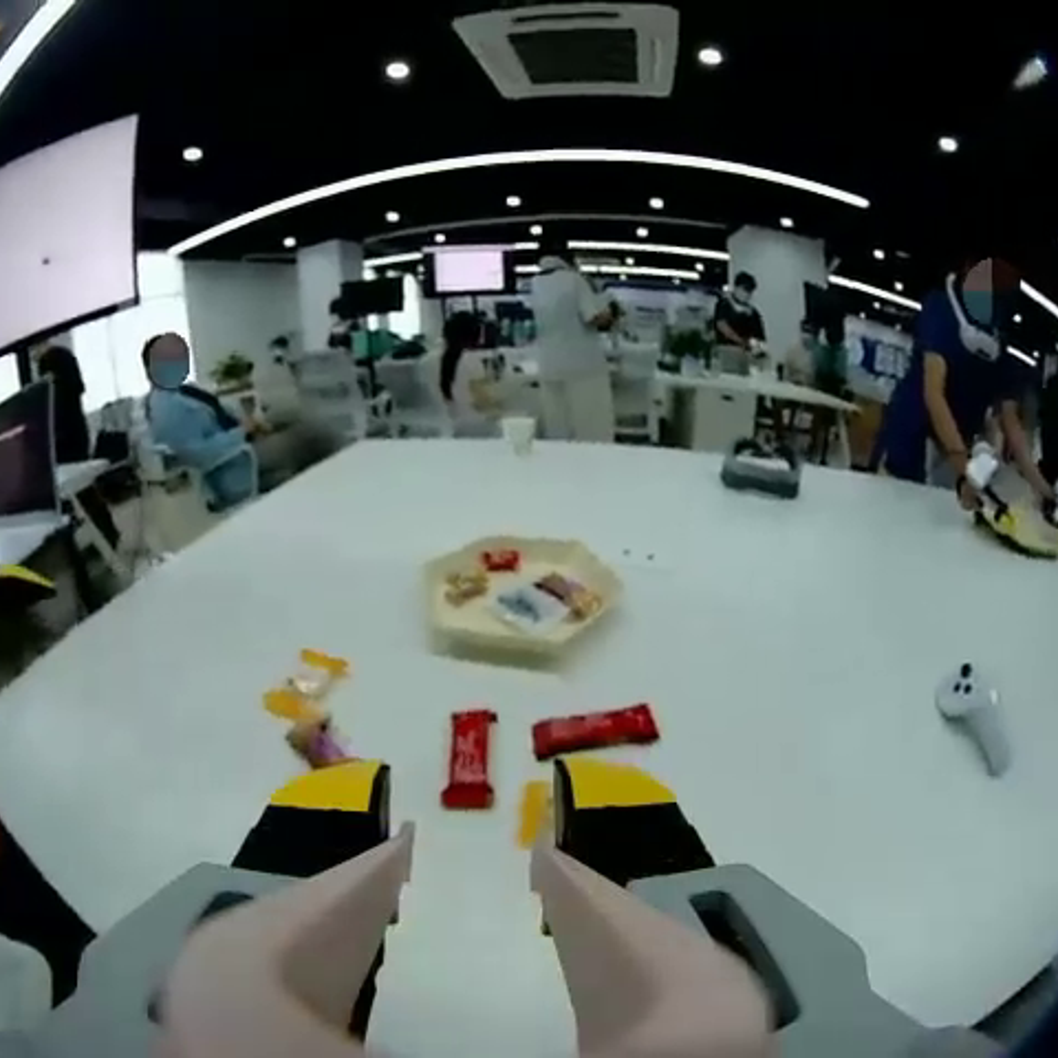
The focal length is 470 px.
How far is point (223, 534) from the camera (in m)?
0.721
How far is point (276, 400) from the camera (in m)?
2.987
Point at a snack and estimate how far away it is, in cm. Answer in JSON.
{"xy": [468, 792], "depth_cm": 28.2}
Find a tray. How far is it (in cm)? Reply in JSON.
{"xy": [468, 627], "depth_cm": 42.0}
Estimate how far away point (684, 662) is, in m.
0.394
